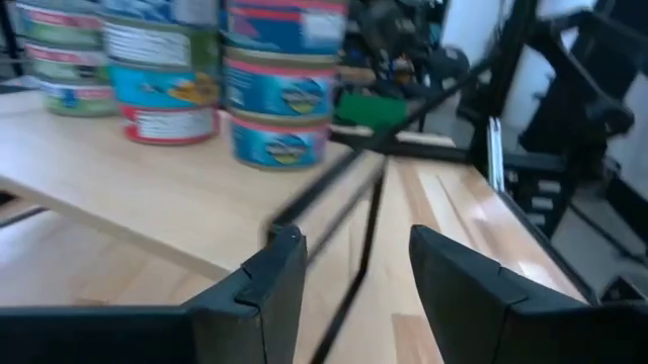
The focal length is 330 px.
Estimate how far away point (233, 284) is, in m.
0.066
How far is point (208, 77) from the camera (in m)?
0.245
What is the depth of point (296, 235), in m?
0.098
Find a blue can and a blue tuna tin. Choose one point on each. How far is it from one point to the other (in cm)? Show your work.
Blue can: pixel (169, 87), depth ~ 23.3 cm
Blue tuna tin: pixel (279, 87), depth ~ 21.7 cm
Offset in the image plane ~ 8.2 cm
Depth offset = 23.3 - 21.7 = 1.6 cm
Distance = sqrt(offset in the image plane**2 + depth offset**2) = sqrt(8.2**2 + 1.6**2) = 8.4 cm
